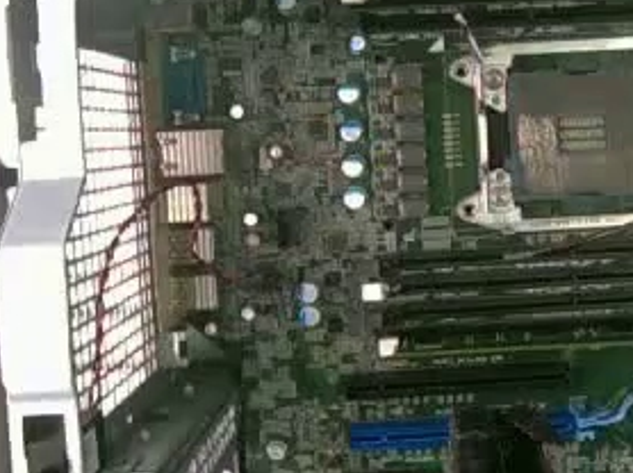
> how far away is the motherboard near <552, 267> from the camera in this shot
Report lengths in centimeters. Roughly is fine. Digits only.
35
> Looking at this photo, what's the depth of pixel <622, 7>? Report lengths in centimeters. Roughly is fine. Digits only.
34
> Could you estimate how far pixel <265, 17> is from the camera? Report lengths in centimeters. Roughly is fine. Digits only.
36
> What's the range from the camera to pixel <445, 173>? Report lengths in centimeters. Roughly is fine. Digits only.
35
